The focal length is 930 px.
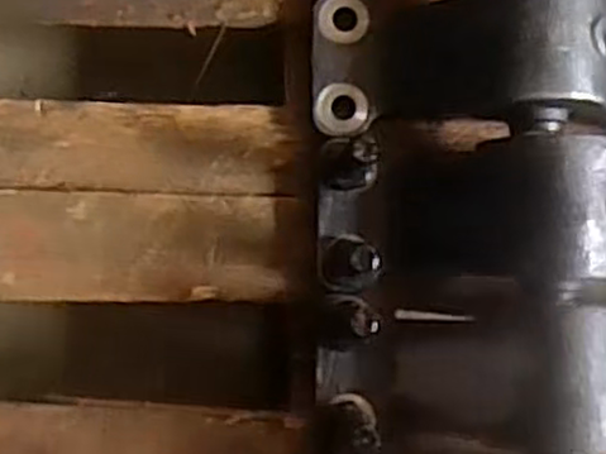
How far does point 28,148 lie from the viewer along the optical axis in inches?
20.49

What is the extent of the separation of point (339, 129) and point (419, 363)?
13.2 centimetres

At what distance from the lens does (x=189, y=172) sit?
1.735 ft

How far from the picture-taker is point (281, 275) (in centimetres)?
53.4

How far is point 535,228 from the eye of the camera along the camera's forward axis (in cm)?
46.3

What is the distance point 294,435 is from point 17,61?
324mm

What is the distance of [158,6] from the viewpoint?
0.53 metres

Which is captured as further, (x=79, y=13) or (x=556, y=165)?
(x=79, y=13)

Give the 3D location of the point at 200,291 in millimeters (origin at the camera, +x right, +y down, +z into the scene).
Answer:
(-58, 36, 522)

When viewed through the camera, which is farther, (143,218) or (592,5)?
(143,218)

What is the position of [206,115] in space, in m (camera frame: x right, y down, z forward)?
(-0.056, -0.065, 0.532)

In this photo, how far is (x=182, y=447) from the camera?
0.51 meters

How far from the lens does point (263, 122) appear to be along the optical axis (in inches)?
20.97

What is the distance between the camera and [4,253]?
1.714 feet

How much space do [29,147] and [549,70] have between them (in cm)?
28.5

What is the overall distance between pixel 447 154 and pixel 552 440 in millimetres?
162

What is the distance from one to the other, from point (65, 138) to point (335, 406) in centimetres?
21.1

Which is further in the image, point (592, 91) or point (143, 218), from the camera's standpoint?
point (143, 218)

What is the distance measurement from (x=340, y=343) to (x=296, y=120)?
0.13m

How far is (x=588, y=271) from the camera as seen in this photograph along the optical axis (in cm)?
45.5

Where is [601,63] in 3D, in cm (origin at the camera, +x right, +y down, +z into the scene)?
(14.7, -8.1, 46.7)
